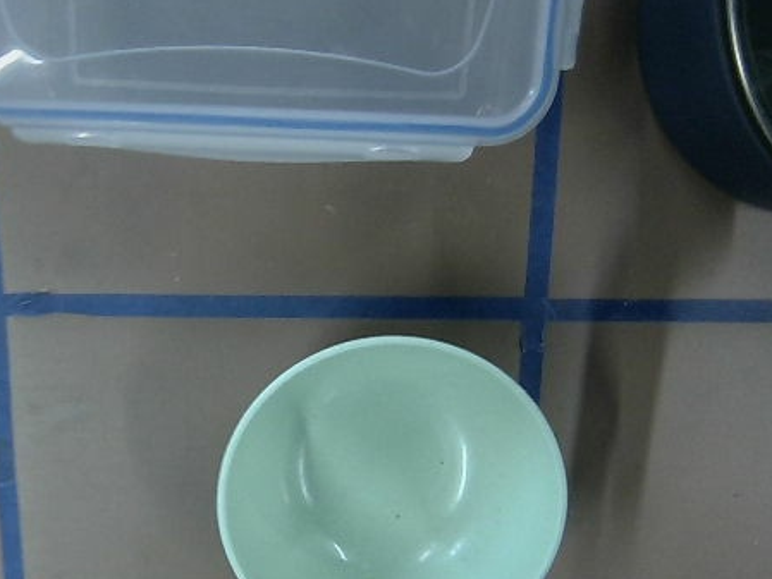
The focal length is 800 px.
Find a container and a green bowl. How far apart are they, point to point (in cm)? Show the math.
Container: pixel (243, 40), depth ≈ 32.1 cm
Green bowl: pixel (392, 493), depth ≈ 36.1 cm
Gap in the image plane ≈ 19.9 cm
Depth gap = 36.1 − 32.1 = 4.0 cm
Distance = √(gap in the image plane² + depth gap²) = √(19.9² + 4.0²) = 20.3 cm
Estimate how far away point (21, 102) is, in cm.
25.8
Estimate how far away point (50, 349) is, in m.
0.36
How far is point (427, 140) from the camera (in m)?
0.26
